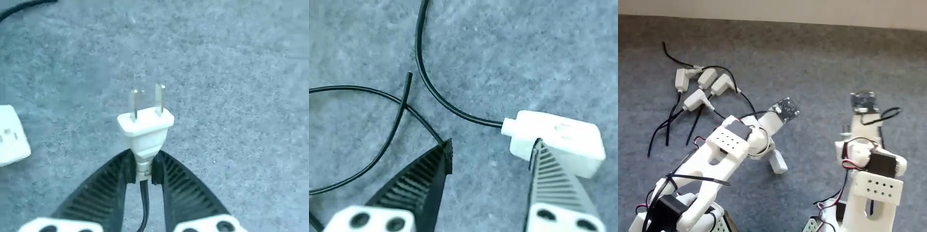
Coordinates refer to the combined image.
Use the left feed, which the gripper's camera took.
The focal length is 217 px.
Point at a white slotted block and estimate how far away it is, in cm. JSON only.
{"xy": [11, 137], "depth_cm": 18.4}
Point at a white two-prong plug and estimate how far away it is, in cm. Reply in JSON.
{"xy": [145, 126], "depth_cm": 10.2}
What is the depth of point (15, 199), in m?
0.20
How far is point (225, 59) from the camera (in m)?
0.22
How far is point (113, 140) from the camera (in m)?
0.21
